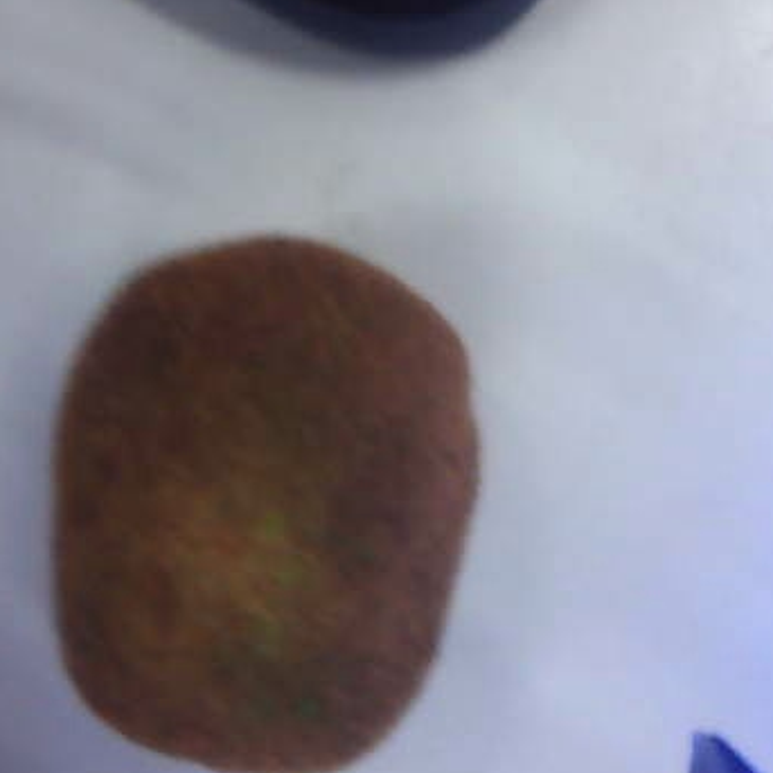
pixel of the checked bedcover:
not in view
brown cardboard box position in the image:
not visible
